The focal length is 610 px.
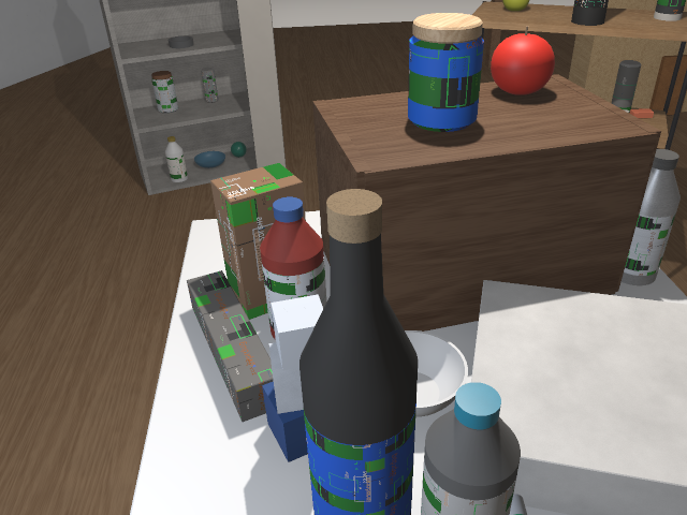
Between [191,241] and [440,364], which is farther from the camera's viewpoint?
[191,241]

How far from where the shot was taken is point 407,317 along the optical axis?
677mm

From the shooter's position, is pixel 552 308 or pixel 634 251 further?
pixel 634 251

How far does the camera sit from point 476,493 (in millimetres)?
405

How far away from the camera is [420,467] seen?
54.2 cm

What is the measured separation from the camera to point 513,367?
557mm

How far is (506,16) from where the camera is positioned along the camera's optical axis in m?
1.525

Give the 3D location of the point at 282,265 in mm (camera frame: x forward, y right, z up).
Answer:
(622, -62, -8)

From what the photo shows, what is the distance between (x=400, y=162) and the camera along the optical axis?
58.6 centimetres

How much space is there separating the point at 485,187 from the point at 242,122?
2.276 metres

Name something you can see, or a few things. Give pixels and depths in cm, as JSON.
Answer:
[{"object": "cube", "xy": [294, 326], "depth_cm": 48.7}, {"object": "jar", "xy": [444, 71], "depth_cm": 60.5}, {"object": "bottle", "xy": [654, 221], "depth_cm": 70.2}, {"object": "box", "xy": [232, 342], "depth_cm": 62.6}]

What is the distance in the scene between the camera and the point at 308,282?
639 mm

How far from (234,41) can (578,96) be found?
1.895 meters

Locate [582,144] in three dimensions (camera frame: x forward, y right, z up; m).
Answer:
(0.610, 0.241, 0.114)

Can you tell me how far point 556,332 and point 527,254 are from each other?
108 millimetres

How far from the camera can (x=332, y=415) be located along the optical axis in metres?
0.371

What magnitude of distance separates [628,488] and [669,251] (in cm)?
179.9

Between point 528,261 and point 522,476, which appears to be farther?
point 528,261
